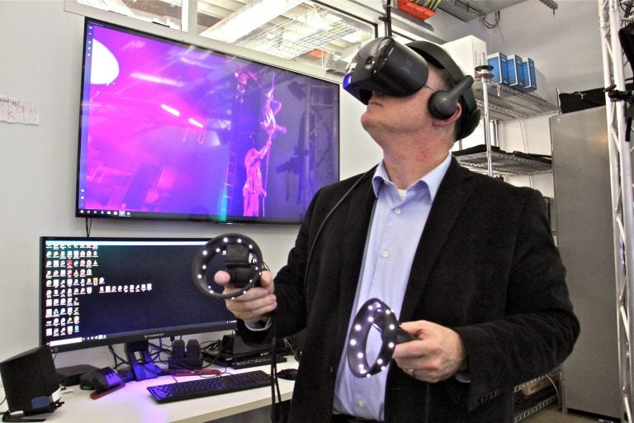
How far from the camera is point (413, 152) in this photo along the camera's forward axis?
1.08 meters

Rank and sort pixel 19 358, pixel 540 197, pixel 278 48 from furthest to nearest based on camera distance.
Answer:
pixel 278 48 → pixel 19 358 → pixel 540 197

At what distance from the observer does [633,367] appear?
2768mm

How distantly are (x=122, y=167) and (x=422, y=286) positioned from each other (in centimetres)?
158

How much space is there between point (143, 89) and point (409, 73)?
1.49 metres

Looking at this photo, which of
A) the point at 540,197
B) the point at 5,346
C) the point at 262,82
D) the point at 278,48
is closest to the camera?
the point at 540,197

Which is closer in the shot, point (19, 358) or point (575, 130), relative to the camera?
point (19, 358)

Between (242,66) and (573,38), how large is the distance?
340cm

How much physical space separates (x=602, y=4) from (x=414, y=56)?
279 centimetres

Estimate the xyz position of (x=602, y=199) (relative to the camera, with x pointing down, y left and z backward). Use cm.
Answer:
(-9, -211, -334)

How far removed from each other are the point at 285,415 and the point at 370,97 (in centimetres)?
85

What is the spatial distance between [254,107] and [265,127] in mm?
121

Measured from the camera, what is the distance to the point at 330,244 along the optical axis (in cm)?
106

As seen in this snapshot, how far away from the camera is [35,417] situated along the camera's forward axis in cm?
138

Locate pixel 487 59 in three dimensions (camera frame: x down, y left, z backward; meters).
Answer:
(-1.24, -1.40, -3.70)

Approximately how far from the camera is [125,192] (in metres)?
2.00

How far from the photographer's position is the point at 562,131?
360cm

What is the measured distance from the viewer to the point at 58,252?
64.8 inches

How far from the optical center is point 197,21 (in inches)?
97.0

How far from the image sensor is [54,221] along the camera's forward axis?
1.89 metres

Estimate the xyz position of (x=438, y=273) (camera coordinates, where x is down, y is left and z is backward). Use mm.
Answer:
(123, -241, -892)

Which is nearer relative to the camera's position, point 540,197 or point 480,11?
point 540,197

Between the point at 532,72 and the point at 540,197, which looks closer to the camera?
the point at 540,197
